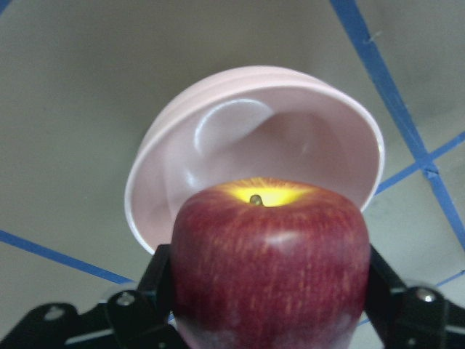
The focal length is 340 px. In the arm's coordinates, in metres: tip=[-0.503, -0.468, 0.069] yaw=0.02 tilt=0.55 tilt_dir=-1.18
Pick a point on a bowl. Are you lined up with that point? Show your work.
Bowl: pixel (240, 130)
Spot straight below the gripper: (232, 160)
Gap right in the image ~ 0.005 m
Gap up in the image ~ 0.022 m
Image right, in the arm's axes = (cos(yaw), sin(yaw)) = (cos(0.02), sin(0.02)) = (1.000, 0.020)
Image up, in the arm's axes = (-sin(yaw), cos(yaw)) = (-0.020, 1.000)
Move = gap right * image right + gap up * image up = 0.005 * (1.000, 0.020) + 0.022 * (-0.020, 1.000) = (0.005, 0.022) m
Goal = tip + move = (-0.503, -0.468) + (0.005, 0.022) = (-0.498, -0.446) m
Distance to move = sqrt(0.005**2 + 0.022**2) = 0.023 m
Lined up (within 0.02 m)? 0.023 >= 0.02, so no
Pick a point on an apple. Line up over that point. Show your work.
Apple: pixel (269, 262)
Spot straight below the gripper: (232, 160)
Gap right in the image ~ -0.007 m (as if seen from straight overhead; perspective puts the point's pixel right of the landing spot)
Gap up in the image ~ 0.042 m (as if seen from straight overhead; perspective puts the point's pixel below the landing spot)
Image right, in the arm's axes = (cos(yaw), sin(yaw)) = (cos(0.02), sin(0.02)) = (1.000, 0.020)
Image up, in the arm's axes = (-sin(yaw), cos(yaw)) = (-0.020, 1.000)
Move = gap right * image right + gap up * image up = -0.007 * (1.000, 0.020) + 0.042 * (-0.020, 1.000) = (-0.008, 0.042) m
Goal = tip + move = (-0.503, -0.468) + (-0.008, 0.042) = (-0.511, -0.426) m
Distance to move = sqrt((-0.008)**2 + 0.042**2) = 0.043 m
Lined up before the move (within 0.02 m)? 0.043 >= 0.02, so no
